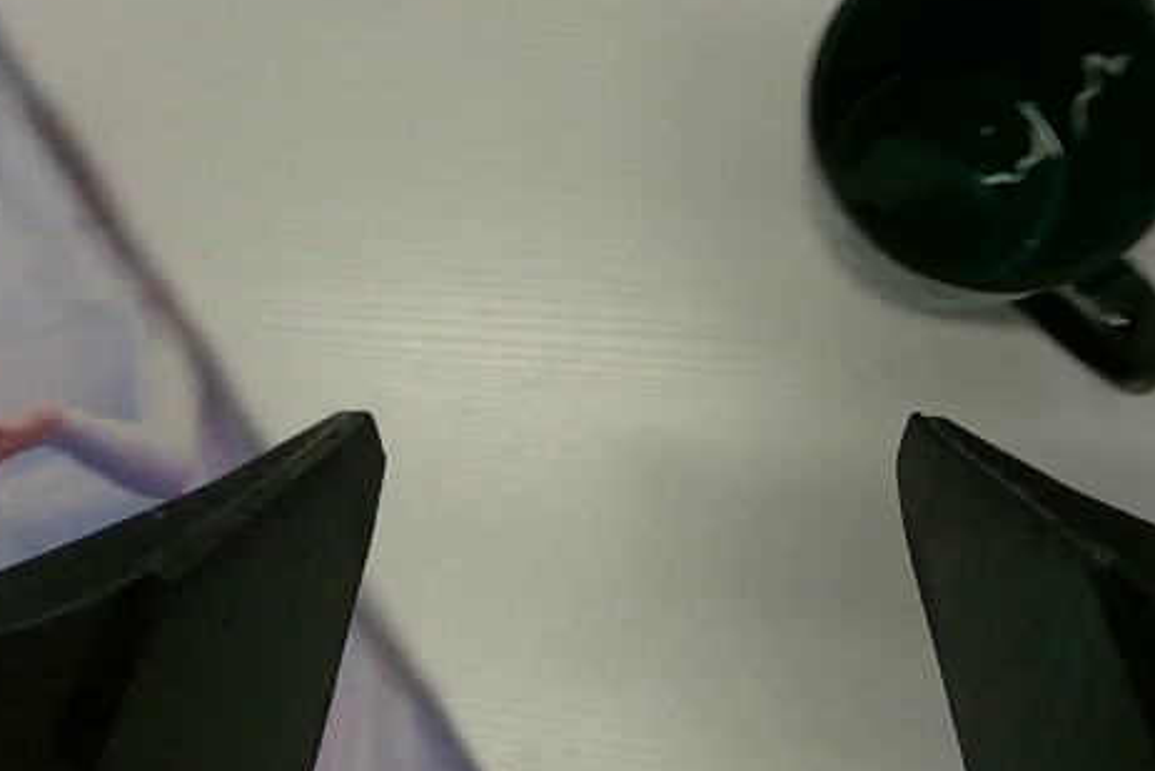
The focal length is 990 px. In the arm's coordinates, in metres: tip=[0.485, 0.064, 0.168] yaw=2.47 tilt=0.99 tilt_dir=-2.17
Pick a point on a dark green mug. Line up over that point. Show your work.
Dark green mug: pixel (1004, 150)
Spot straight below the gripper: (696, 428)
Error right in the image ≈ 0.096 m
Error up in the image ≈ 0.084 m
Image right, in the arm's axes = (cos(yaw), sin(yaw)) = (cos(2.47), sin(2.47)) = (-0.783, 0.622)
Image up, in the arm's axes = (-sin(yaw), cos(yaw)) = (-0.622, -0.783)
Move = error right * image right + error up * image up = 0.096 * (-0.783, 0.622) + 0.084 * (-0.622, -0.783) = (-0.127, -0.006) m
Target = tip + move = (0.485, 0.064) + (-0.127, -0.006) = (0.358, 0.058) m
Distance to move = sqrt((-0.127)^2 + (-0.006)^2) = 0.127 m
Lined up before the move (within 0.02 m)? 0.127 >= 0.02, so no
